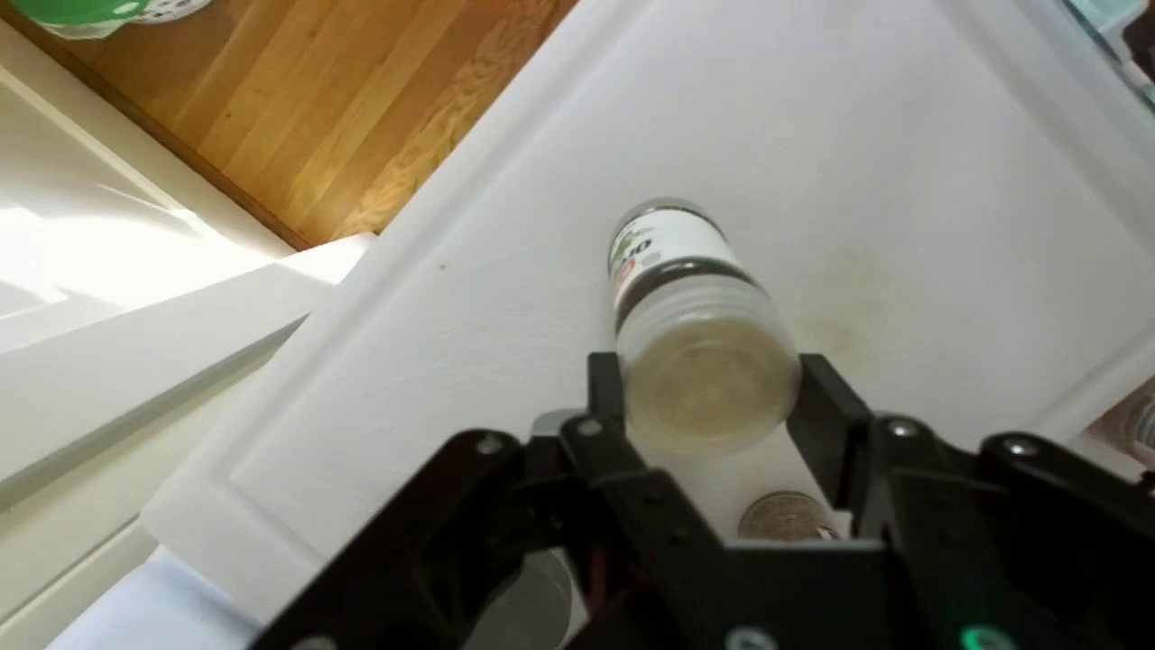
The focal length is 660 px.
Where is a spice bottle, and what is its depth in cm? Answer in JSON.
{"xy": [707, 355], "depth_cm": 16.1}
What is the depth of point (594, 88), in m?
0.27
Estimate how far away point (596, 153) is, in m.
0.28
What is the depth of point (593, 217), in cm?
28.2
